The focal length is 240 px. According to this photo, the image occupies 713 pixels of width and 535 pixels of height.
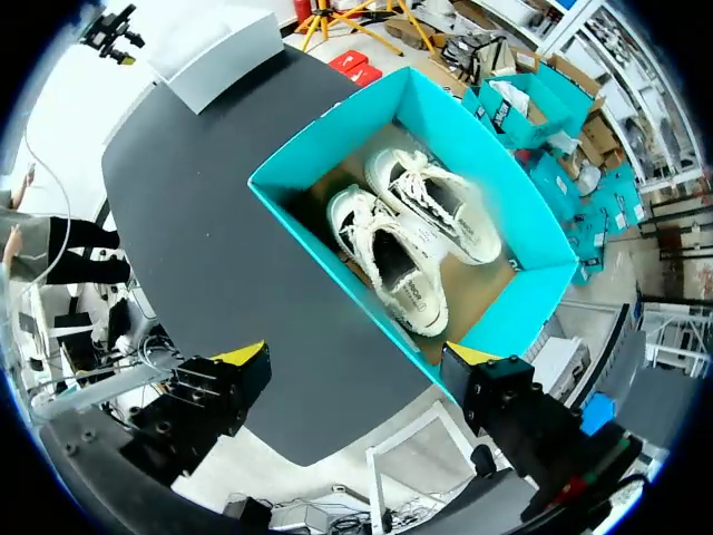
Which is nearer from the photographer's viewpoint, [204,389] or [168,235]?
[204,389]

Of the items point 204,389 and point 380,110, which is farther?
point 380,110

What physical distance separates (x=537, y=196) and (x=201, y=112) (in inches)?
27.93

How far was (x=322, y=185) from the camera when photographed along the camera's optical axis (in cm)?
38.3

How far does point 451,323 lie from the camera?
38.7 centimetres

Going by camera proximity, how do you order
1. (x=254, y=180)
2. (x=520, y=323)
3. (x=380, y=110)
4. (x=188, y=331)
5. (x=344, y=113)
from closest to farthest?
(x=254, y=180)
(x=344, y=113)
(x=520, y=323)
(x=380, y=110)
(x=188, y=331)

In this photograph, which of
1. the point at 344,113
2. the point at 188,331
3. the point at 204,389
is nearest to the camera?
the point at 204,389

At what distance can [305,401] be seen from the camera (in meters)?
0.381

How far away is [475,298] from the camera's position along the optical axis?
0.389m

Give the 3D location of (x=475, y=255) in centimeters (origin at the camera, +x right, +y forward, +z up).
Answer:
(18.6, 34.0, 1.5)

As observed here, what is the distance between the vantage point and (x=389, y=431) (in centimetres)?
111.4

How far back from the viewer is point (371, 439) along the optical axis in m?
1.104

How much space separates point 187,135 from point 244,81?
0.190 meters

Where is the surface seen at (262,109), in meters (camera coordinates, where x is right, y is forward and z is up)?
(-0.206, 0.394, 0.335)

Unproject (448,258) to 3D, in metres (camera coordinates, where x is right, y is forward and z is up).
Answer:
(0.160, 0.393, 0.013)

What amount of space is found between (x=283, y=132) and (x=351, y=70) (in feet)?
4.028

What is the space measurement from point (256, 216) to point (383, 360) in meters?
0.340

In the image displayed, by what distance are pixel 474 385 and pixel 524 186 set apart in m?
0.305

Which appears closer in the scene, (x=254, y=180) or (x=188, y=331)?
(x=254, y=180)

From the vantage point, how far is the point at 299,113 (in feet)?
1.300

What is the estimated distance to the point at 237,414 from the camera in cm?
7.2

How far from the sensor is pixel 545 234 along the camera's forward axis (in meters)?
0.272

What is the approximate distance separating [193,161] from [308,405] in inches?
22.09
